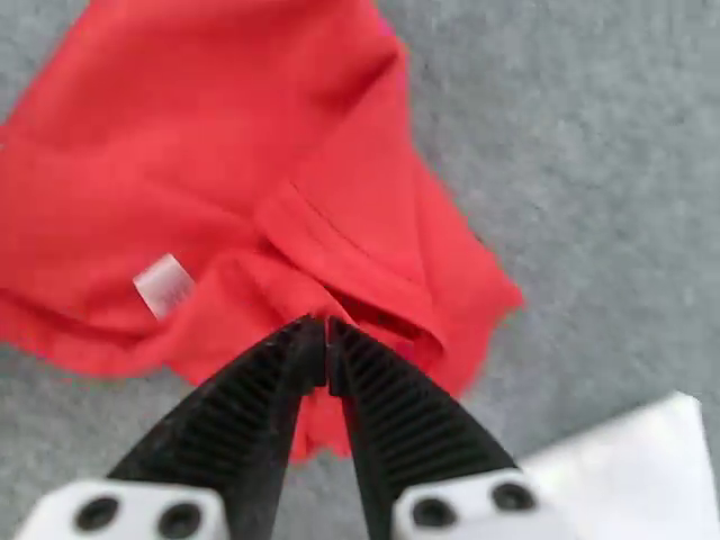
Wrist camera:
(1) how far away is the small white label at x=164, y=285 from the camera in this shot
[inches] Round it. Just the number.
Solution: 7
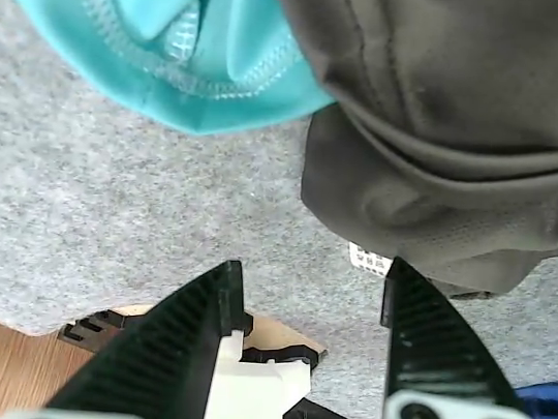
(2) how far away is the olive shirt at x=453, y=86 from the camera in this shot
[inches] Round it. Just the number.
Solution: 4
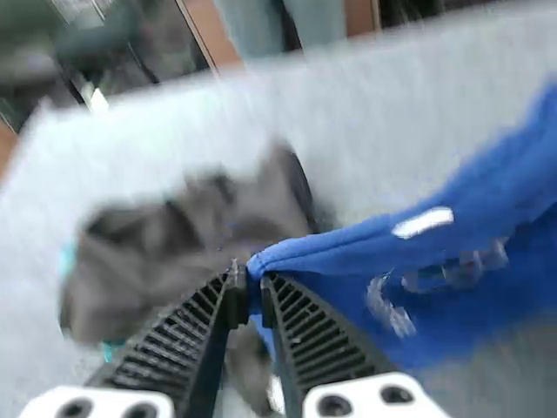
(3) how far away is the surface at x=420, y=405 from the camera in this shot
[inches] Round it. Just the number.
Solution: 3
